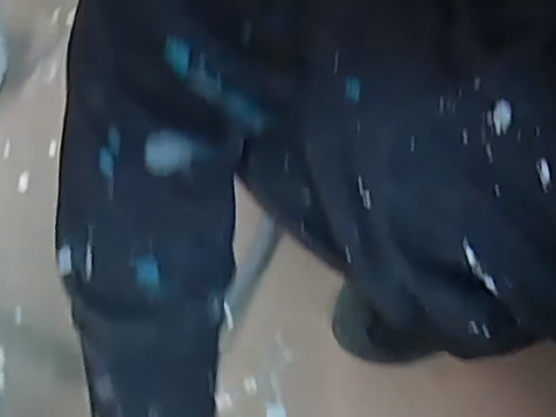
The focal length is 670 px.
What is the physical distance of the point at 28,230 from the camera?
2.529 feet

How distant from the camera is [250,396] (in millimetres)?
655

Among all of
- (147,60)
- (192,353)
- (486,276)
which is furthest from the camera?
(192,353)

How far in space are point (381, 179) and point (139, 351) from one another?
0.142 m

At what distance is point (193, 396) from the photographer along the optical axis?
344 mm

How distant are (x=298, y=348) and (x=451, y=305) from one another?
390mm

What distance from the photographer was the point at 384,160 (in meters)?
0.256

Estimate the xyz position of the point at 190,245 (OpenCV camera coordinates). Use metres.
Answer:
(-0.039, 0.016, 0.309)

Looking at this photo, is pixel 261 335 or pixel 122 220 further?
pixel 261 335

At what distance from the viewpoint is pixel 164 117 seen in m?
0.257

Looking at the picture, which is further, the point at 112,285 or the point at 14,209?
the point at 14,209

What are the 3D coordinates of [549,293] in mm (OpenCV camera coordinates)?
(124, 39, 306)

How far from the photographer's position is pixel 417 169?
0.262m

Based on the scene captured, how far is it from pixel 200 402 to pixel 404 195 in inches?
6.21

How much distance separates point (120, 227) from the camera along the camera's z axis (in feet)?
0.967

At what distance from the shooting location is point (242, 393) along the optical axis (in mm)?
657

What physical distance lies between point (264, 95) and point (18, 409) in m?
0.557

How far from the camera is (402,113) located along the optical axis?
0.826ft

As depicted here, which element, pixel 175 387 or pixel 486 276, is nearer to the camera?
pixel 486 276

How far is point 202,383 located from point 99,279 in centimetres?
7.8

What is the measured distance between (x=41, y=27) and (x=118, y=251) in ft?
2.302

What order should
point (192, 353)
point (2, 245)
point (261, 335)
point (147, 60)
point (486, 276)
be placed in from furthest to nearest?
point (2, 245), point (261, 335), point (192, 353), point (486, 276), point (147, 60)

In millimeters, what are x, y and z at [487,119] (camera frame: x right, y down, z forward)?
(83, -35, 261)
